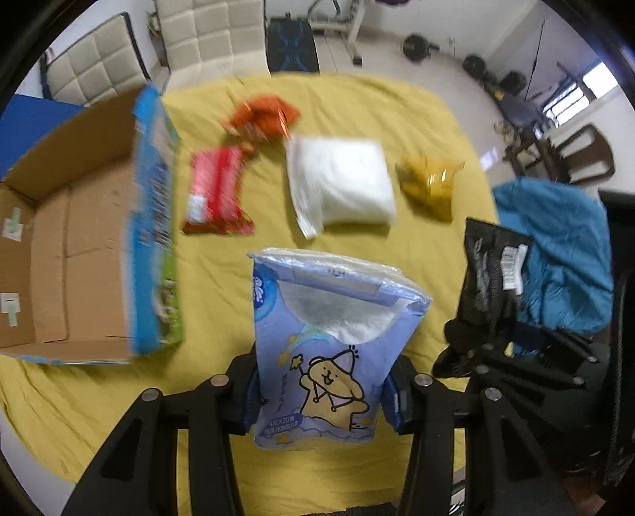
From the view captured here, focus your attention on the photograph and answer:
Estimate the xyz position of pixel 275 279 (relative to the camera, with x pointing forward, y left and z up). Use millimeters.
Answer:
(77, 14, -3)

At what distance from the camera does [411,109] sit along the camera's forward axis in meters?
0.33

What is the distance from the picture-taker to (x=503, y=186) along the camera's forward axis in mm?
615

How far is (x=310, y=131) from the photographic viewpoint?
297 millimetres

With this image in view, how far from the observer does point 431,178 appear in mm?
293

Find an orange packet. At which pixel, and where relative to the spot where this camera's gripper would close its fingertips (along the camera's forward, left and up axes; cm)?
(261, 117), offset (13.5, 7.3, 23.2)

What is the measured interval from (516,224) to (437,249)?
22.31 inches

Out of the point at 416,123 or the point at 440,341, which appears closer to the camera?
the point at 440,341

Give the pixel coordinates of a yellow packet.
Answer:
[430,183]

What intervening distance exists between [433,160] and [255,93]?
0.29m

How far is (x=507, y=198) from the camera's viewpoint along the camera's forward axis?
24.19 inches

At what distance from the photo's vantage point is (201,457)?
4.4 cm

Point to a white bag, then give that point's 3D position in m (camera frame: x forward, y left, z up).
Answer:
(341, 183), at (0.263, -0.026, 0.097)

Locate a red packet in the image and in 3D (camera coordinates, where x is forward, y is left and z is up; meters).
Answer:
(216,190), at (0.261, 0.121, 0.093)

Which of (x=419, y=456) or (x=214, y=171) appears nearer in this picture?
(x=419, y=456)

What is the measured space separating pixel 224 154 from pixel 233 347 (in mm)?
233

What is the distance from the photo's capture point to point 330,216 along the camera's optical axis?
0.912ft

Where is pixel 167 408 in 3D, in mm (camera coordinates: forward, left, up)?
(64, 54, -50)

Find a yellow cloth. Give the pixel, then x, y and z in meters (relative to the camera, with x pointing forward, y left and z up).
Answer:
(222,278), at (0.257, 0.106, -0.010)

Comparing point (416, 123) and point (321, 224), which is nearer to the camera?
point (321, 224)

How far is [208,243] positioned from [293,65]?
133.8 centimetres

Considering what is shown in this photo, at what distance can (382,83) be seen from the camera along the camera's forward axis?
33.7 cm
